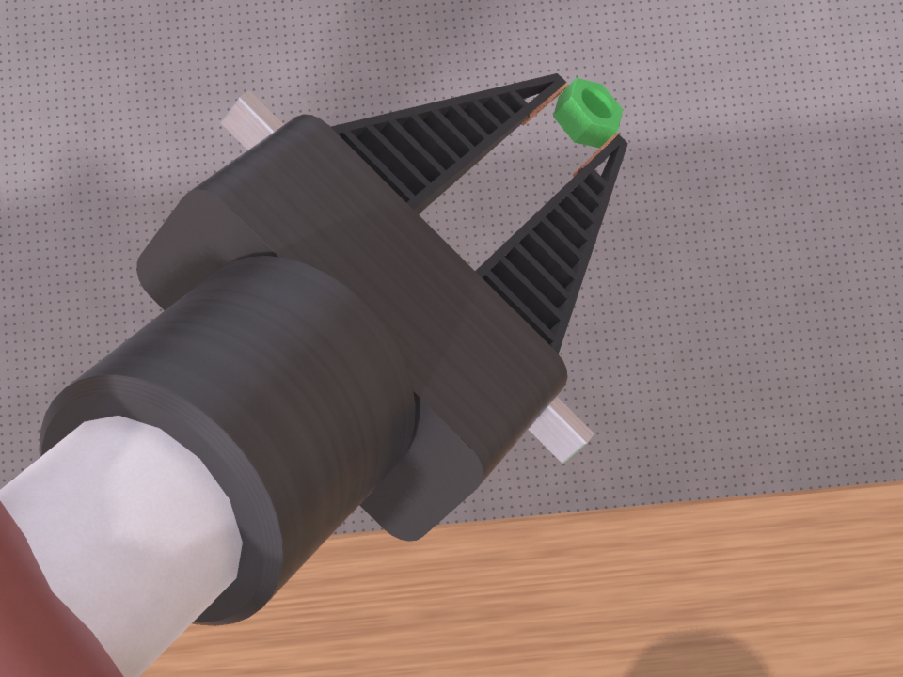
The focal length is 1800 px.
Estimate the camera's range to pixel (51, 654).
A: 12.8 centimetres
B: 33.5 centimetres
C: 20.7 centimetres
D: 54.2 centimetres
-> B
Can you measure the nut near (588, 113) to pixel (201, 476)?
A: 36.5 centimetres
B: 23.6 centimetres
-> B
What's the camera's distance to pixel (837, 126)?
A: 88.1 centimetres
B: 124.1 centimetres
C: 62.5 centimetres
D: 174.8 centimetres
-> D
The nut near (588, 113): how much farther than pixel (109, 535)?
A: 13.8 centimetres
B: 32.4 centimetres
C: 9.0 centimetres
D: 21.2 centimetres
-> D
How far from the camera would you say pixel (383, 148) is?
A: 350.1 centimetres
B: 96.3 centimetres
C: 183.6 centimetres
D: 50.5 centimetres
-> D
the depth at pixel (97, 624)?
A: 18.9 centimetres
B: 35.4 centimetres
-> B
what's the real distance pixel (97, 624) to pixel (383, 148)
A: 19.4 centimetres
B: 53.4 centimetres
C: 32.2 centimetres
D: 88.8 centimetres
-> A
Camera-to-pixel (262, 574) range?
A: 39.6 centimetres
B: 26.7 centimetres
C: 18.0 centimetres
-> A
